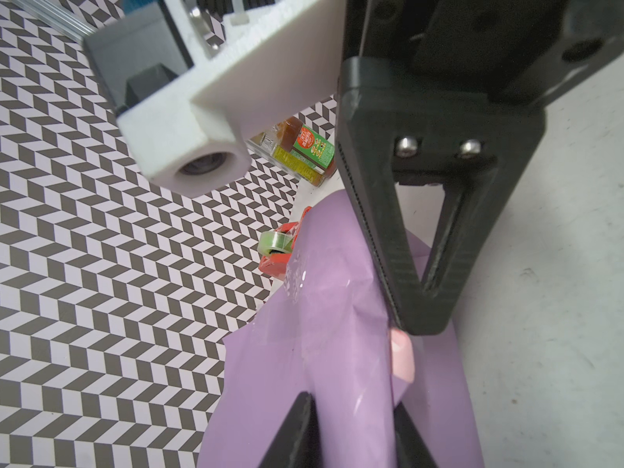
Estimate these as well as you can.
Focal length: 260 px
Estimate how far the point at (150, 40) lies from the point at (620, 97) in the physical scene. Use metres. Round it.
0.20
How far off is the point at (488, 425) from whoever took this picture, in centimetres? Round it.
10
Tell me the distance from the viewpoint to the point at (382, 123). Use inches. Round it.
3
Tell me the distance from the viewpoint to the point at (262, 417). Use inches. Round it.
5
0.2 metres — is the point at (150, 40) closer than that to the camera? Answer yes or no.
yes
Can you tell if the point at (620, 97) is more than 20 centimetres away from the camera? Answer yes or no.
no
